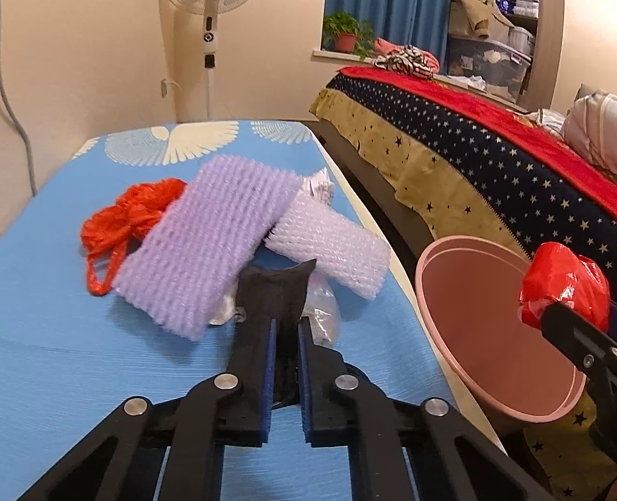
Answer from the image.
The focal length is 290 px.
[INFO] Euclidean the surface at (488, 120)–the surface at (228, 75): 1333 millimeters
[INFO] further back: the surface at (225, 7) or the surface at (176, 311): the surface at (225, 7)
[INFO] closest between the surface at (292, 466) and the surface at (147, 447): the surface at (147, 447)
